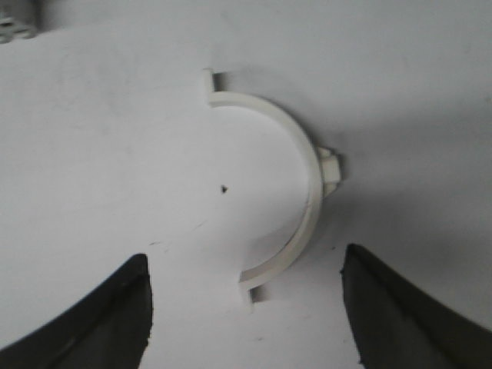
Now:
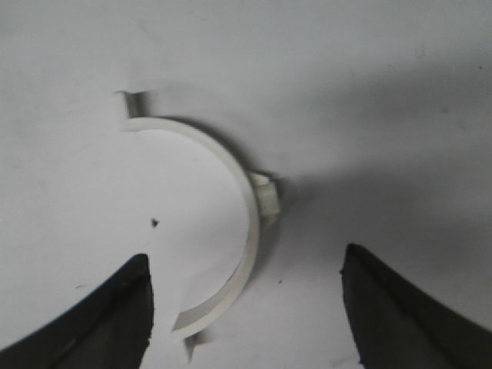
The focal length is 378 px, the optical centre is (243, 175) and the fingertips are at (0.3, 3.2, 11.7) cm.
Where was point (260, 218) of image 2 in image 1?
[322, 185]
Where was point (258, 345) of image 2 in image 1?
[312, 304]
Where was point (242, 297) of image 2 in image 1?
[300, 259]
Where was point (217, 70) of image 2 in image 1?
[289, 57]
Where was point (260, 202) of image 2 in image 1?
[323, 170]
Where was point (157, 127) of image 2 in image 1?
[235, 103]
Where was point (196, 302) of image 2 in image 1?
[258, 261]
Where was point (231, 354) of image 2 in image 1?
[287, 310]
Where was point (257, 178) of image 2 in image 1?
[321, 151]
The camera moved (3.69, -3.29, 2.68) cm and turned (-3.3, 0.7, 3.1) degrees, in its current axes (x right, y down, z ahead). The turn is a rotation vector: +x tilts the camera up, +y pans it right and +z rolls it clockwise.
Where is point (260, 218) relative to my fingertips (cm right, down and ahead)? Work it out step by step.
In image 1: (322, 185)
Lens distortion: small
With the camera's turn undone = (322, 185) rotated by (3.3, -0.7, -3.1) degrees = (317, 159)
Disparity in y = 159 − 218 = -59 px
Pixels from centre = 159 − 175 = -16 px
Depth = (focal length × move down − pixels from centre × move ahead) ÷ disparity = (378 × (-3.29) − (-16) × 2.68) ÷ (-59) = (-1243.62 − (-42.88)) ÷ (-59) = -1200.74 ÷ (-59) = 20.4 cm
Right of the camera = (x − centre x) × depth ÷ focal length = (260 − 243) × 20.4 ÷ 378 = 0.9 cm
Down from the camera = (y − centre y) × depth ÷ focal length = (218 − 175) × 20.4 ÷ 378 = 2.3 cm
From the fingertips = (right, down, depth) − fingertips = (0.9, 2.3, 20.4) − (0.3, 3.2, 11.7) = (0.6, -0.9, 8.7) cm
Would closing now pinch that exact spot? no
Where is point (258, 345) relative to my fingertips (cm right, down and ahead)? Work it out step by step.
In image 1: (312, 304)
Lens distortion: small
With the camera's turn undone = (312, 304) rotated by (3.3, -0.7, -3.1) degrees = (312, 276)
Disparity in y = 276 − 345 = -69 px
Pixels from centre = 276 − 175 = 101 px
Depth = (focal length × move down − pixels from centre × move ahead) ÷ disparity = (378 × (-3.29) − 101 × 2.68) ÷ (-69) = (-1243.62 − 270.68) ÷ (-69) = -1514.3 ÷ (-69) = 21.9 cm
Right of the camera = (x − centre x) × depth ÷ focal length = (258 − 243) × 21.9 ÷ 378 = 0.9 cm
Down from the camera = (y − centre y) × depth ÷ focal length = (345 − 175) × 21.9 ÷ 378 = 9.8 cm
From the fingertips = (right, down, depth) − fingertips = (0.9, 9.8, 21.9) − (0.3, 3.2, 11.7) = (0.6, 6.6, 10.2) cm
Would closing now pinch that exact spot? no
